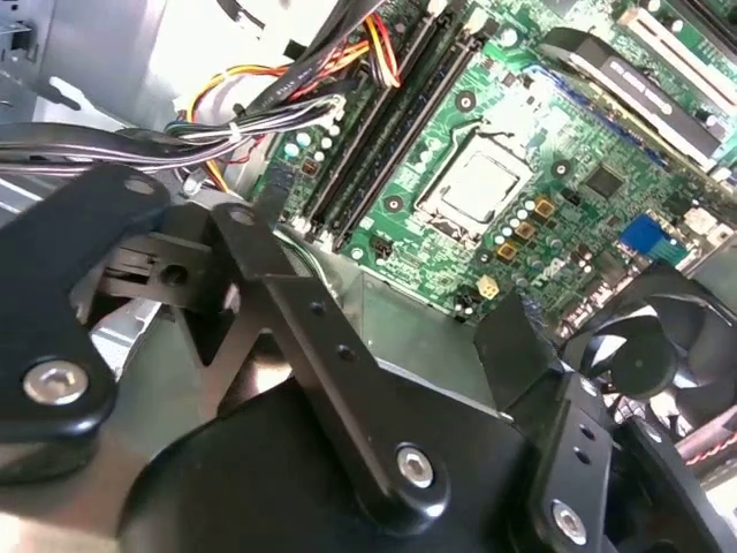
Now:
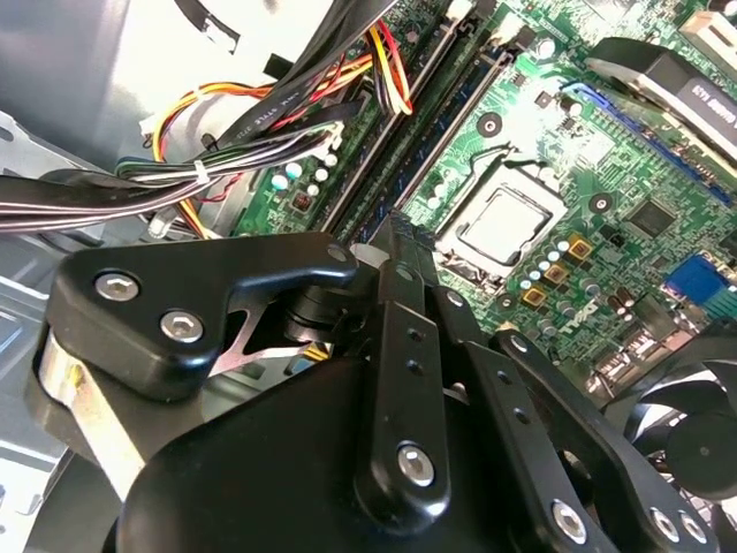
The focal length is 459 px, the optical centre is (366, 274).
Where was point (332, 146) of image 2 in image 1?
[335, 118]
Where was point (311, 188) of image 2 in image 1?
[317, 154]
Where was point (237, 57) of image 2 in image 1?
[261, 42]
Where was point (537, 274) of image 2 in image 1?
[508, 231]
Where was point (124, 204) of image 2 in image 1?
[175, 157]
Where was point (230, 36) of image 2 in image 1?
[258, 25]
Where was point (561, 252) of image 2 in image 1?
[529, 211]
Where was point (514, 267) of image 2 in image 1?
[489, 225]
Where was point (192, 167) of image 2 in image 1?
[228, 128]
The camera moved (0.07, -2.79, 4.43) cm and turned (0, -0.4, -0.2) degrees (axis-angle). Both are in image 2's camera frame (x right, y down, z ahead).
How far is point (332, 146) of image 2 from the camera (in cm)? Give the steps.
Same point in image 1: (335, 118)
Lens distortion: small
Corrected for the turn = (335, 118) rotated by (0, 0.4, 0.2) degrees = (339, 118)
Disparity in y = 118 − 146 = -28 px
Pixels from centre = 118 − 274 = -156 px
Depth = (focal length × move down − pixels from centre × move ahead) / disparity = (459 × (-2.79) − (-156) × 4.43) / (-28) = (-1280.61 − (-691.08)) / (-28) = -589.53 / (-28) = 21.1 cm
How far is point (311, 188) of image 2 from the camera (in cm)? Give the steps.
Same point in image 1: (317, 154)
Lens distortion: small
Corrected for the turn = (317, 154) rotated by (0, 0.4, 0.2) degrees = (321, 154)
Disparity in y = 154 − 188 = -34 px
Pixels from centre = 154 − 274 = -120 px
Depth = (focal length × move down − pixels from centre × move ahead) / disparity = (459 × (-2.79) − (-120) × 4.43) / (-34) = (-1280.61 − (-531.6)) / (-34) = -749.01 / (-34) = 22.0 cm
